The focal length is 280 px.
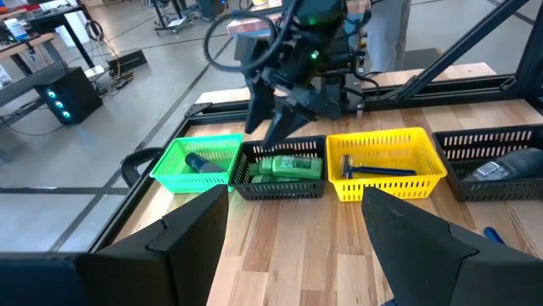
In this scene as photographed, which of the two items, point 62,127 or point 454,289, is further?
point 62,127

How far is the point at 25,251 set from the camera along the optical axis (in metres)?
1.662

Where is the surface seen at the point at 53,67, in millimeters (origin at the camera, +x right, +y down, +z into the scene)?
(-2529, -1007, 3124)

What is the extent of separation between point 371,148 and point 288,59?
0.221 metres

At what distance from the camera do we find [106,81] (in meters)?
3.785

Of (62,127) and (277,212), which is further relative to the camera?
(62,127)

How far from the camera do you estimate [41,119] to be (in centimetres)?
333.3

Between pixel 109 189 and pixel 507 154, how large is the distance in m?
2.227

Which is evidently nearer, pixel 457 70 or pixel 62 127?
pixel 457 70

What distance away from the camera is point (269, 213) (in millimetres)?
437

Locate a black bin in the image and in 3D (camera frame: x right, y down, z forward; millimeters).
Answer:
(254, 187), at (-30, 50, 430)

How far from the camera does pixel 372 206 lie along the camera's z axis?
0.098m

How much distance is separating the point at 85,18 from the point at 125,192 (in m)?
3.463

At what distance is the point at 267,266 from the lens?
368mm

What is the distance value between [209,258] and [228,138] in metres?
0.459

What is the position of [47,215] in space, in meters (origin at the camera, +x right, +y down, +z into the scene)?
(-1.577, 0.418, 1.898)

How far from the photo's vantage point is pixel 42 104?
11.126ft

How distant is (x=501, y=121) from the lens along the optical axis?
49.6 cm
